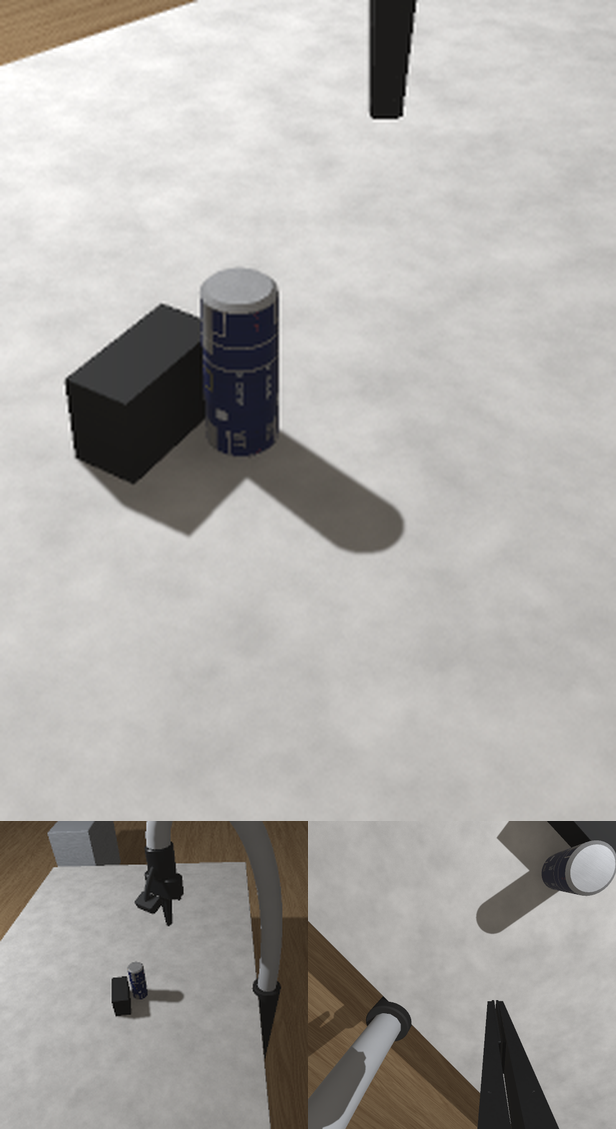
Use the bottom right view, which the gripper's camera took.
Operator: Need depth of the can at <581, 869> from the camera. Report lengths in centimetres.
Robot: Approx. 22.6 cm
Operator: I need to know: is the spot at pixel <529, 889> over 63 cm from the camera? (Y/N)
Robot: N
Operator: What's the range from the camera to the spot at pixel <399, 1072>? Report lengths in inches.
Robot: Approx. 55.8 in
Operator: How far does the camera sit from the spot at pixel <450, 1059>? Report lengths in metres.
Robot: Approx. 0.527 m
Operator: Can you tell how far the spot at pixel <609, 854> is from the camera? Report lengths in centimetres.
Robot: Approx. 21.7 cm
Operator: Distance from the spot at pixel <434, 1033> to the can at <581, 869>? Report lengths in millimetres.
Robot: Approx. 410 mm
